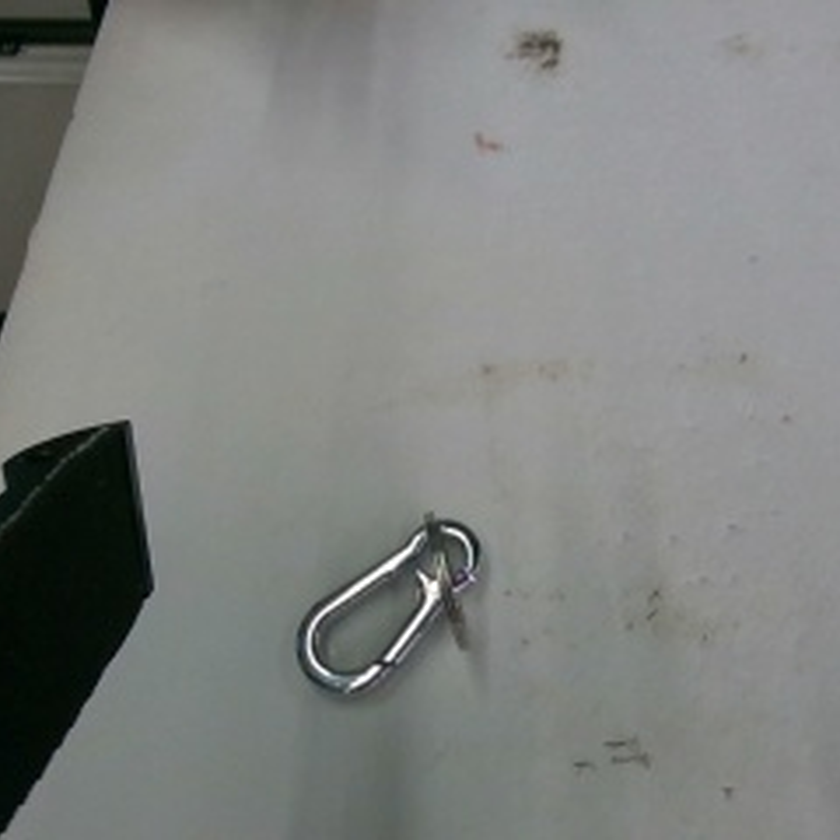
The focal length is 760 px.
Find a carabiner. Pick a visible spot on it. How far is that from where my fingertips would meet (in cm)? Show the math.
Where the fingertips would meet: at (480, 463), depth ~ 11.2 cm
Carabiner: at (442, 582), depth ~ 17.2 cm
Forward = object depth - fingertip depth = 17.2 - 11.2 = 6.0 cm
Right of the fingertips ~ -0.4 cm
Down from the fingertips ~ 3.0 cm
Total distance = sqrt(forward**2 + right**2 + down**2) = sqrt(6.0**2 + (-0.4)**2 + 3.0**2) = 6.7 cm
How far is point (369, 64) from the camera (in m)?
0.278
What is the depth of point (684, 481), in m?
0.190
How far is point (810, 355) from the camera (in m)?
0.208
